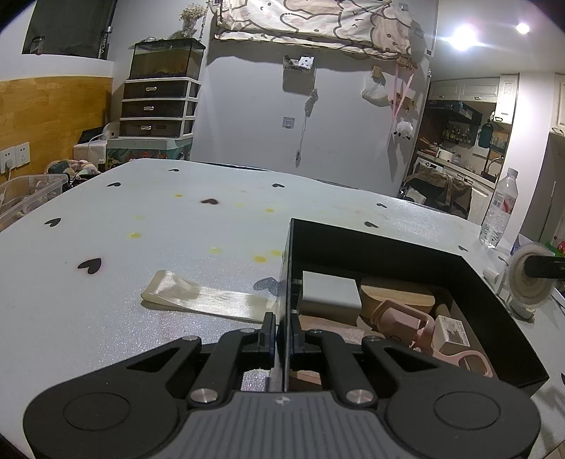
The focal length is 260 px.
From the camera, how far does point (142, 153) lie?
3.155ft

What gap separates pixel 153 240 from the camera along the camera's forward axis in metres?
0.296

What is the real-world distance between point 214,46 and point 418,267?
1.366m

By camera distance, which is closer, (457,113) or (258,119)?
(258,119)

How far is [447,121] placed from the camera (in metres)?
2.803

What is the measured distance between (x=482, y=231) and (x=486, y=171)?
1926 millimetres

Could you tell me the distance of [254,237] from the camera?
0.348 meters

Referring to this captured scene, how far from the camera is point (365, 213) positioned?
53.2 centimetres

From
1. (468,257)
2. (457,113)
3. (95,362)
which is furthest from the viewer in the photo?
(457,113)

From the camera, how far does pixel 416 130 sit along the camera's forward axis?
1166 millimetres

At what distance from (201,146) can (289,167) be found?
1.563 ft

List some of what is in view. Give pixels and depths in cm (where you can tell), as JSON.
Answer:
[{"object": "water bottle", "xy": [500, 208]}, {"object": "black open box", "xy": [388, 247], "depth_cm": 24.8}, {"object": "grey block", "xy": [330, 294], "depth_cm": 21.5}, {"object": "translucent tape strip", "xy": [208, 300], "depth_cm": 22.3}]

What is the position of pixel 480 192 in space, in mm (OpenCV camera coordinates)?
(1764, -584, 1801)

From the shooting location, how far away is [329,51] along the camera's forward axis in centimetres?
97.5

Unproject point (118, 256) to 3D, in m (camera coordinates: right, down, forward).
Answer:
(-0.181, -0.001, 0.253)

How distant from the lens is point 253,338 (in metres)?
0.096

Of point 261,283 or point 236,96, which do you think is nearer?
point 261,283

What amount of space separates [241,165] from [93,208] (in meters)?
1.036
